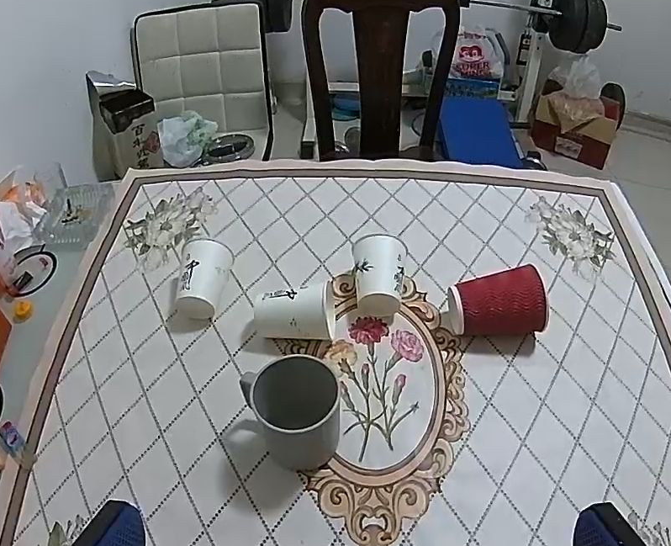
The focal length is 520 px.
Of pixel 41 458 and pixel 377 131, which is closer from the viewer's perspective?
pixel 41 458

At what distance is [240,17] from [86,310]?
1.09m

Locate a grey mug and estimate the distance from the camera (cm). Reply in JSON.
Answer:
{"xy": [297, 411], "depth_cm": 51.9}

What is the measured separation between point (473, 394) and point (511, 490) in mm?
125

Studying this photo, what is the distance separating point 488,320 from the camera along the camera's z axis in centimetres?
60.0

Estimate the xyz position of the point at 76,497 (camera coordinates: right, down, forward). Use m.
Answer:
(-0.297, 0.241, 0.494)

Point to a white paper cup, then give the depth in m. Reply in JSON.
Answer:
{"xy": [293, 310], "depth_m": 0.600}

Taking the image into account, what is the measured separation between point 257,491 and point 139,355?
24.8 cm

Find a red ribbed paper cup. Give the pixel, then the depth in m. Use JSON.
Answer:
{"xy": [499, 300], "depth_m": 0.596}

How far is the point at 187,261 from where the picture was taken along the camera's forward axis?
2.166 feet

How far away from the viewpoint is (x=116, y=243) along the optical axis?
2.573 ft

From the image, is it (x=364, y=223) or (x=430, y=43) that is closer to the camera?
(x=364, y=223)

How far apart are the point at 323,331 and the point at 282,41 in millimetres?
2090

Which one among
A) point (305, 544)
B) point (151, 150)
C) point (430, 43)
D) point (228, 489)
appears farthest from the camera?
point (430, 43)

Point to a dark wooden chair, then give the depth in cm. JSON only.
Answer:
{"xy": [379, 65], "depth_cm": 139.0}

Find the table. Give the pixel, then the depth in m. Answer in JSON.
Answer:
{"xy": [530, 527], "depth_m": 0.461}

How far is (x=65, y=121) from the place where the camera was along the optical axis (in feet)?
3.66

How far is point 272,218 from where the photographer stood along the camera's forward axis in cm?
80.8

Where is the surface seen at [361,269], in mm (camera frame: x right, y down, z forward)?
(32, -4, 656)

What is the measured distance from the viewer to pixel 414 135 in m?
2.06

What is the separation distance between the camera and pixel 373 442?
1.773 ft

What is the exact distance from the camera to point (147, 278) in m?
0.73
